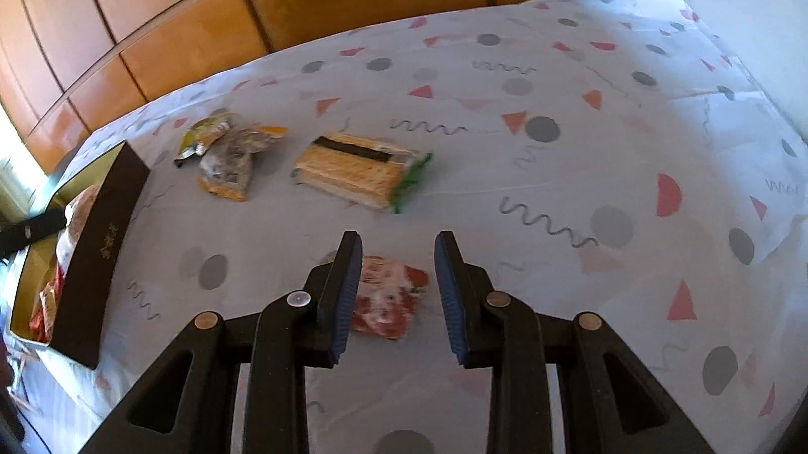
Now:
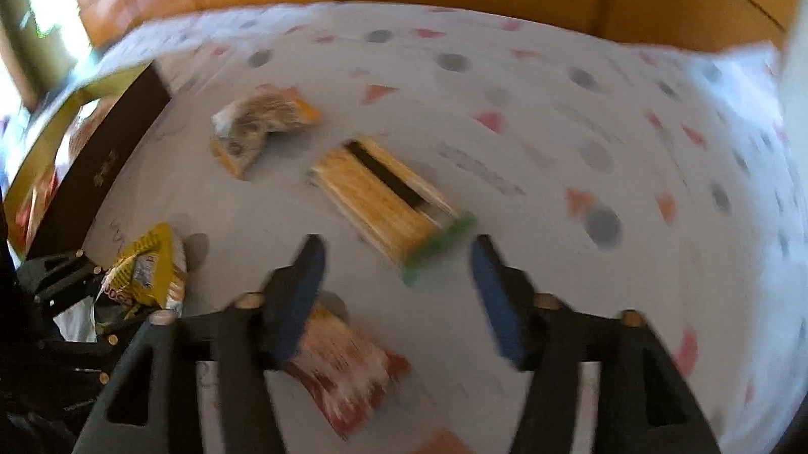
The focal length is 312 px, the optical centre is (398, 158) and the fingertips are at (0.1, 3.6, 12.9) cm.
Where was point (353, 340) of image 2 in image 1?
[375, 261]
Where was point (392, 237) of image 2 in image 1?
[373, 184]
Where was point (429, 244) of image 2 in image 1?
[404, 179]
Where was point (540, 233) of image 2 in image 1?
[490, 149]
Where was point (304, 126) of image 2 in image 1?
[279, 140]
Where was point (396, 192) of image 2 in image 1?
[367, 157]
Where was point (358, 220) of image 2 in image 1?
[343, 189]
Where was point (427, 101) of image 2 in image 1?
[368, 96]
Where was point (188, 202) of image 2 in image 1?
[196, 238]
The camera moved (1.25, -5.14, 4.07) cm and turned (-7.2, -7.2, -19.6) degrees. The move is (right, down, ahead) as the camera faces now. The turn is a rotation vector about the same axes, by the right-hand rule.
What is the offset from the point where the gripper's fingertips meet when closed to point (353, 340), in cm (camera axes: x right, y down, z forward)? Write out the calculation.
In image 1: (375, 261)
Lens distortion: too large to triangulate
Depth ~ 12.2 cm
Right of the camera ~ -2.0 cm
Down from the camera ~ 8.2 cm
Offset = (right, down, depth) - fingertips = (-2.0, 8.2, 12.2) - (0.1, 3.6, 12.9) = (-2.1, 4.6, -0.7) cm
Between the fingers? no
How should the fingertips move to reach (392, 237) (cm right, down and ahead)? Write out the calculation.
In image 1: (373, 184)
Lens distortion: small
Without the rotation = (373, 184) rotated by (7.2, 7.2, 19.6) degrees = (411, 142)
Shift in y = 142 - 237 = -95 px
Pixels from centre = 142 - 158 = -16 px
Depth = (focal length * move down - pixels from centre * move ahead) / shift = (312 * (-5.14) - (-16) * 4.07) / (-95) = (-1603.68 - (-65.12)) / (-95) = -1538.56 / (-95) = 16.2 cm
Right of the camera = (x - centre x) * depth / focal length = (392 - 398) * 16.2 / 312 = -0.3 cm
Down from the camera = (y - centre y) * depth / focal length = (237 - 158) * 16.2 / 312 = 4.1 cm
Offset = (right, down, depth) - fingertips = (-0.3, 4.1, 16.2) - (0.1, 3.6, 12.9) = (-0.4, 0.5, 3.3) cm
Between the fingers? no
